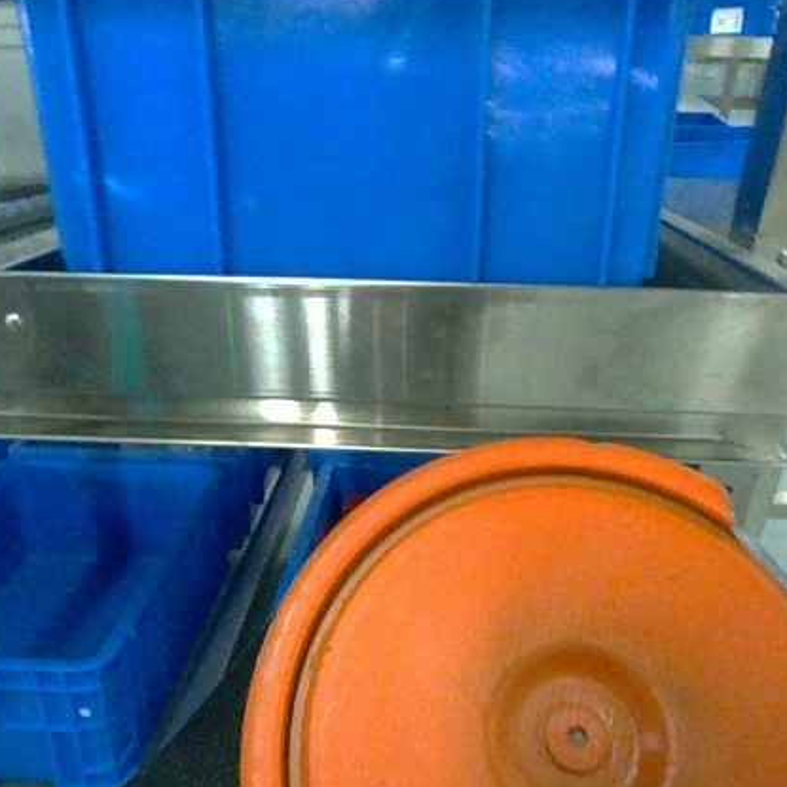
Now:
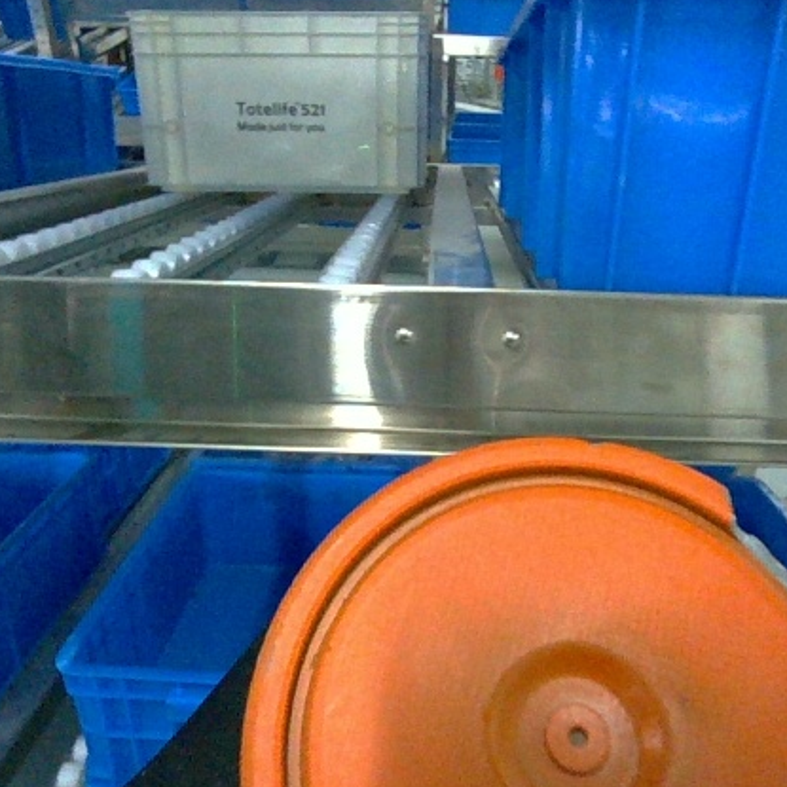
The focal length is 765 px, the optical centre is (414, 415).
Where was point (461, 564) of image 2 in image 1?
moved
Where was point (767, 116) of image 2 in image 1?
[212, 96]
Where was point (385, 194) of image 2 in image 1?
hidden
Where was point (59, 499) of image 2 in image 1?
out of view
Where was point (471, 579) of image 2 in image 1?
moved
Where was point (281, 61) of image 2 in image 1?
hidden
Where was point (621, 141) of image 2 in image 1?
[83, 123]
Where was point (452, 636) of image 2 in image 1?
moved
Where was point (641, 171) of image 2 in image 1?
[112, 153]
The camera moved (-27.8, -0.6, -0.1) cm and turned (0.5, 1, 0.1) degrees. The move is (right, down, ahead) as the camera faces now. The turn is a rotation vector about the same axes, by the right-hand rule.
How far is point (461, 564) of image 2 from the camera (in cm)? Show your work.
In image 1: it moved, so can't triangulate
Depth ≈ 6.8 cm
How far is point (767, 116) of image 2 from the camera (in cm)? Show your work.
In image 1: (212, 96)
Lens distortion: small
With the camera's turn undone = (212, 96) rotated by (-0.5, -1, -0.1) degrees = (198, 103)
Disparity in x = 198 − 767 = -569 px
Pixels from centre = 198 − 414 = -216 px
Depth = (focal length × move right − pixels from centre × move ahead) ÷ disparity = (765 × (-27.8) − (-216) × (-0.1)) ÷ (-569) = (-21267 − 21.6) ÷ (-569) = -21288.6 ÷ (-569) = 37.4 cm
